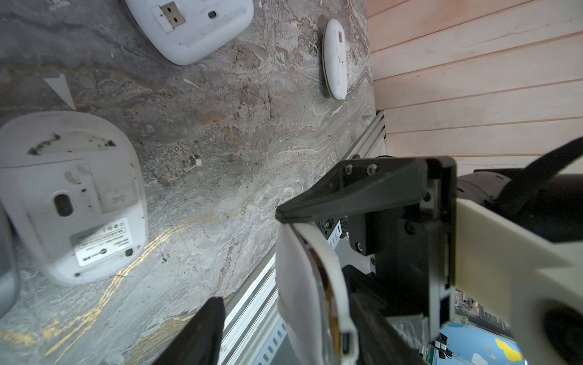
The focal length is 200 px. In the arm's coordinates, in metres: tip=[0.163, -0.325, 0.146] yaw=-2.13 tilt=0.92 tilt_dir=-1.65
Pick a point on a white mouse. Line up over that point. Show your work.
White mouse: at (335, 38)
Where the gripper would land: (286, 302)
Error right in the image ≈ 0.229 m
Error up in the image ≈ 0.240 m
Image right, in the arm's axes = (cos(yaw), sin(yaw)) = (cos(-2.13), sin(-2.13)) = (-0.531, -0.848)
Image up, in the arm's axes = (-sin(yaw), cos(yaw)) = (0.848, -0.531)
Move = error right × image right + error up × image up = 0.229 × (-0.531, -0.848) + 0.240 × (0.848, -0.531) = (0.082, -0.322) m
Target = tip + move = (0.163, -0.325) + (0.082, -0.322) = (0.245, -0.647) m
Distance to move = √(0.082² + (-0.322)²) = 0.332 m
Lined up already (within 0.02 m)? 0.332 ≥ 0.02, so no
